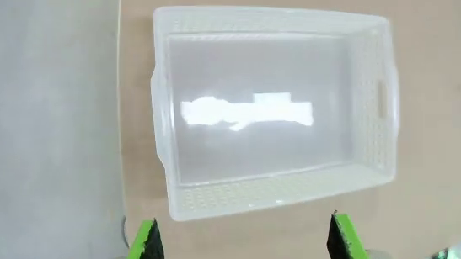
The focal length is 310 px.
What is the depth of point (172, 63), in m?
0.35
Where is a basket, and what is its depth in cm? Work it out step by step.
Pixel: (274, 197)
Opposite edges: (275, 7), (275, 206)
Apparent span = 206 - 7 = 199 px
Actual span ~ 21.2 cm
Depth = focal length * actual span / apparent span = 310 * 21.2 / 199 = 33.0 cm
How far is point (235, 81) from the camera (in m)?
0.37
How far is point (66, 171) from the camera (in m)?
1.03
